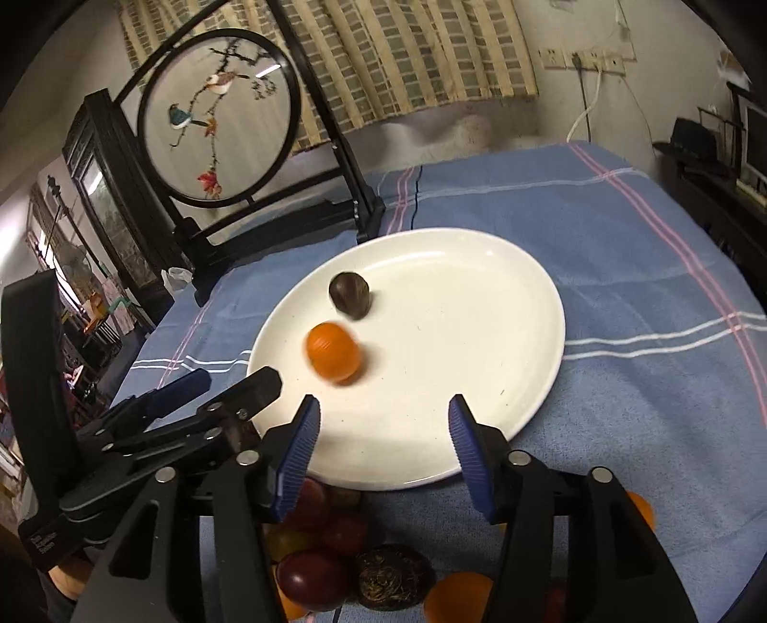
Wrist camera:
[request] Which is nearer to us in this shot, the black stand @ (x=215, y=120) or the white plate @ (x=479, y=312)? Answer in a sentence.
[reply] Of the black stand @ (x=215, y=120) and the white plate @ (x=479, y=312), the shallower in depth is the white plate.
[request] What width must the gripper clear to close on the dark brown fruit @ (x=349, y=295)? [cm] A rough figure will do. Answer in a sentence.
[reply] The dark brown fruit @ (x=349, y=295) has a width of 4 centimeters.
